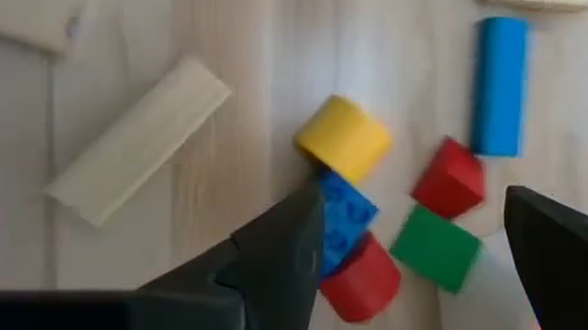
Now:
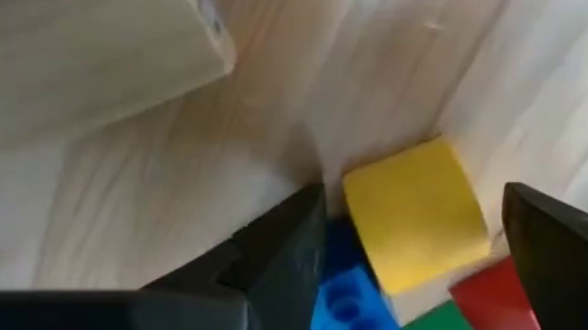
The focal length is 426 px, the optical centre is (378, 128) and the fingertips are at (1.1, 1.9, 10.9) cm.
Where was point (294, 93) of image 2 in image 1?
[264, 86]
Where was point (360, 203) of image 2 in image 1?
[315, 143]
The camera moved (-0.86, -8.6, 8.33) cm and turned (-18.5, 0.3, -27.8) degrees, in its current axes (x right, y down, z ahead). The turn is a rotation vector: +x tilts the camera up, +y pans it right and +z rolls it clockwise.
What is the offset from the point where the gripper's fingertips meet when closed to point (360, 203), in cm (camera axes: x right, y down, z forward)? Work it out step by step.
Match in image 1: (315, 143)
Lens distortion: small
Corrected for the turn = (315, 143) rotated by (18.5, -0.3, 27.8) degrees = (344, -27)
Shift in y = -27 - 203 = -230 px
Pixels from centre = -27 - 128 = -155 px
Depth = (focal length * move down - pixels from centre * move ahead) / shift = (426 * (-8.6) - (-155) * 8.33) / (-230) = (-3663.6 - (-1291.15)) / (-230) = -2372.45 / (-230) = 10.3 cm
Right of the camera = (x - centre x) * depth / focal length = (360 - 378) * 10.3 / 426 = -0.4 cm
Down from the camera = (y - centre y) * depth / focal length = (203 - 128) * 10.3 / 426 = 1.8 cm
Offset = (right, down, depth) - fingertips = (-0.4, 1.8, 10.3) - (1.1, 1.9, 10.9) = (-1.5, -0.1, -0.6) cm
Is that point where the fingertips would close? yes
